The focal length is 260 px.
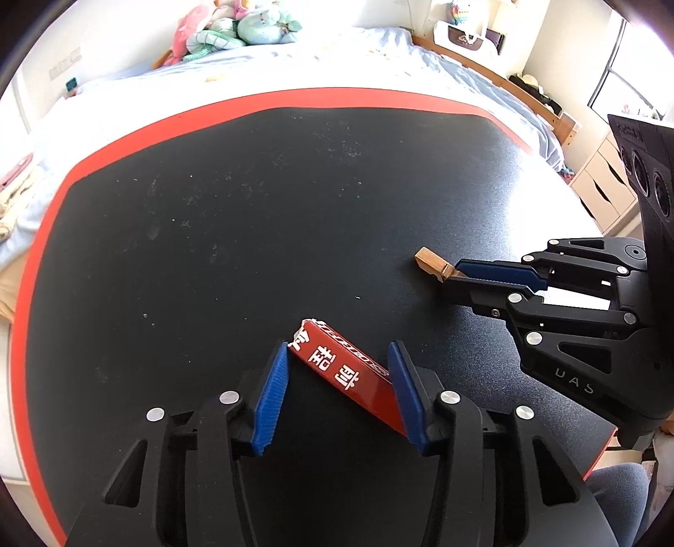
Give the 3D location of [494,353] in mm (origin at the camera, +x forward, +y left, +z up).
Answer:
(136, -95, -42)

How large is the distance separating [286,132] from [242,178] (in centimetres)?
7.8

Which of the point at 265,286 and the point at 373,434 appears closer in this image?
the point at 373,434

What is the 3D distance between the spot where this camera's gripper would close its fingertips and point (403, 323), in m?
0.04

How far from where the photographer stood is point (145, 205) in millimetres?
160

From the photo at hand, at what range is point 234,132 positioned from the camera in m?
0.21

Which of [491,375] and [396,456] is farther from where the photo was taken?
[491,375]

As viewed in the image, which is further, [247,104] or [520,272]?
[247,104]

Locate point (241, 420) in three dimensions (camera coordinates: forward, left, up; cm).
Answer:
(6.7, 3.0, -4.1)

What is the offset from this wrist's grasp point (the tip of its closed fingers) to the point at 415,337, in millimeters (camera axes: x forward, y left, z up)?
(6, -42, 6)

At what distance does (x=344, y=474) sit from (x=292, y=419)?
3.8cm

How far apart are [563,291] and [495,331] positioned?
10.4 centimetres

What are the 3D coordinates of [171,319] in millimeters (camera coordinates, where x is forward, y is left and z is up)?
(124, 96, -20)

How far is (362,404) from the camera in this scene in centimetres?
10.4

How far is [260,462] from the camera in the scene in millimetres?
98

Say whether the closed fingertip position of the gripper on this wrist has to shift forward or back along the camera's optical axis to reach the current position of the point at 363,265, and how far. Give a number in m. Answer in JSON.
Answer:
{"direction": "forward", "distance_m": 0.023}

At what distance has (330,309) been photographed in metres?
0.14

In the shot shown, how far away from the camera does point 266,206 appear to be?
0.550 ft

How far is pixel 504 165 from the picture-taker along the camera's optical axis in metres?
0.24

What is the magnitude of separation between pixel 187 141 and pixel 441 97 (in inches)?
15.35

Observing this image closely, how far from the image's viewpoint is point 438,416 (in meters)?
0.07

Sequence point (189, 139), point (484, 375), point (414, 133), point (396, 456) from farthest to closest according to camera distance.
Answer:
point (414, 133), point (189, 139), point (484, 375), point (396, 456)

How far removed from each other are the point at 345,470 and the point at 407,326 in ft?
0.27

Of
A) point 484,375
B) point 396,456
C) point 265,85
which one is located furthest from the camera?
point 265,85

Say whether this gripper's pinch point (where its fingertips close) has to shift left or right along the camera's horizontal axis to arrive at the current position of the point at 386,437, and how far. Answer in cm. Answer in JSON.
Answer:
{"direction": "right", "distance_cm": 2.3}

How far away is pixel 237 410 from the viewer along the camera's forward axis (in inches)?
2.70

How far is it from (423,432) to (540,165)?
0.42 m
